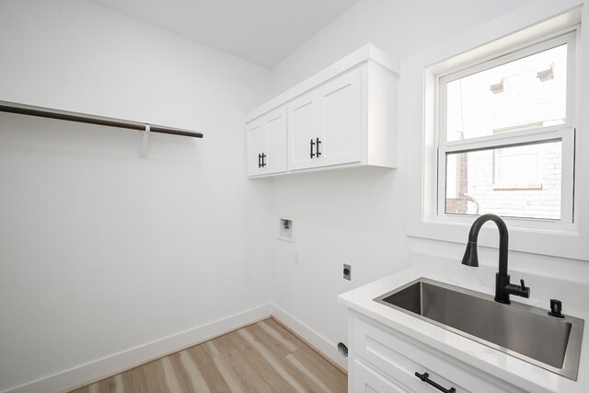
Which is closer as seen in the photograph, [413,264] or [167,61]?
[413,264]

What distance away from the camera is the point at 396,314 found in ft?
3.24

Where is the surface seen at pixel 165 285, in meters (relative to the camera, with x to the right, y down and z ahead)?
(-1.13, 0.78, 2.18)

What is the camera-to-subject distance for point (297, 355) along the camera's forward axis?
2.12m

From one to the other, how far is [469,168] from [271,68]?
2.27 metres

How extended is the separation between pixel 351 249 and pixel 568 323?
1.15 metres

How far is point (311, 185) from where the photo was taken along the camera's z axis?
225cm

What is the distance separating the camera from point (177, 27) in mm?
2102

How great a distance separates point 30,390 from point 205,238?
1468mm

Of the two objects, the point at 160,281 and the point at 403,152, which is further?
the point at 160,281

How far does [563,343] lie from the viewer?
901mm

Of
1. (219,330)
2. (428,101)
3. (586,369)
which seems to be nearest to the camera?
(586,369)

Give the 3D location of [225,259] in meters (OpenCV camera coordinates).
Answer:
(-0.69, 0.63, 2.51)

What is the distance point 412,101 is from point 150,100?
2.02 metres

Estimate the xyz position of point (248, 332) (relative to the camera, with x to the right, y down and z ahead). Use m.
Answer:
(-0.45, 1.36, 2.48)

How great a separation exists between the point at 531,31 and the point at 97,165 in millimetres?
2708

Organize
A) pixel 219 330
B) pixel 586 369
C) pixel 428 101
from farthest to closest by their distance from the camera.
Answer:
pixel 219 330 > pixel 428 101 > pixel 586 369

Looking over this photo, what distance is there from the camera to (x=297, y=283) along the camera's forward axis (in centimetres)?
245

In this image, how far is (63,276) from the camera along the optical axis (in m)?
1.78

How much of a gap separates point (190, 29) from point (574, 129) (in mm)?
2624

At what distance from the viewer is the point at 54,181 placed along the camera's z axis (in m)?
1.74

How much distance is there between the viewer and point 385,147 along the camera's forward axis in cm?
149
